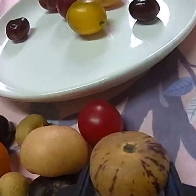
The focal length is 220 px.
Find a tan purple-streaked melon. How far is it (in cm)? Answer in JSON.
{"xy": [129, 169], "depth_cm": 9.6}
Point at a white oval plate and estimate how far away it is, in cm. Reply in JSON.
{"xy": [47, 73], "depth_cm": 19.9}
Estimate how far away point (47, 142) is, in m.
0.119
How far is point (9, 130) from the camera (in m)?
0.164
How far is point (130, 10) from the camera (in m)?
0.207
